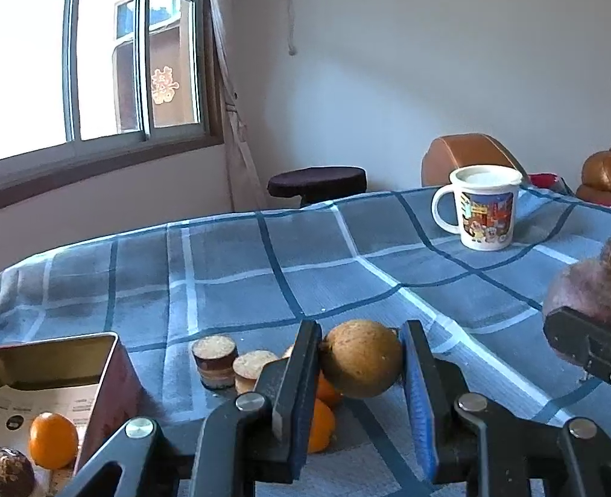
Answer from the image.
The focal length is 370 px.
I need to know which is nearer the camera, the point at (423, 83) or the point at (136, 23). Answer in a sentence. The nearer one is the point at (136, 23).
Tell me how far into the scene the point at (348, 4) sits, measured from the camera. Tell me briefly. Roughly 2.20 m.
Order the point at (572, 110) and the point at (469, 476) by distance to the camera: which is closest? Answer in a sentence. It looks like the point at (469, 476) is nearer.
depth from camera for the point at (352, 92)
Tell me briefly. About 2.43 m from the camera.
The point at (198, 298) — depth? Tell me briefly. Maybe 0.39 m.
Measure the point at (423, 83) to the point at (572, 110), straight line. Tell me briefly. About 1.13 m, straight-line.
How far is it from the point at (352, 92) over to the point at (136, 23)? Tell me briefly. Approximately 1.53 m.
